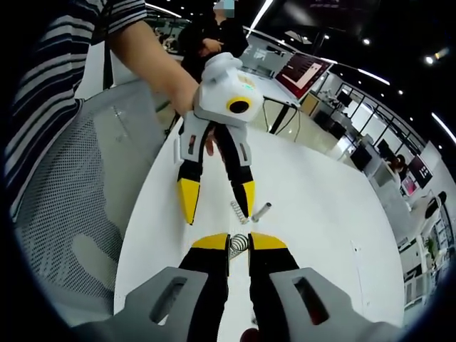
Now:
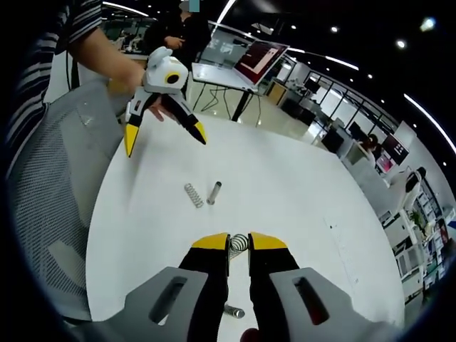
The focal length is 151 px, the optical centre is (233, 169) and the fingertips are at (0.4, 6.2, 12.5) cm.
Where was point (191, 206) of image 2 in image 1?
[236, 222]
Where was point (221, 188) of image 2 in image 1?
[270, 209]
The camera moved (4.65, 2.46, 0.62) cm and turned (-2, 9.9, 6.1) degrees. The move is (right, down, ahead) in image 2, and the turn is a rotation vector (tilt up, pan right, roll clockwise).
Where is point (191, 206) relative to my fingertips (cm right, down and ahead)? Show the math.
Same point in image 1: (236, 222)
Lens distortion: too large to triangulate
Estimated depth ≈ 27.0 cm
Right of the camera ≈ -7.8 cm
Down from the camera ≈ 6.9 cm
From the fingertips = (right, down, depth) - fingertips = (-7.8, 6.9, 27.0) - (0.4, 6.2, 12.5) = (-8.2, 0.7, 14.5) cm
If I closed now, would that point be between the fingertips? no
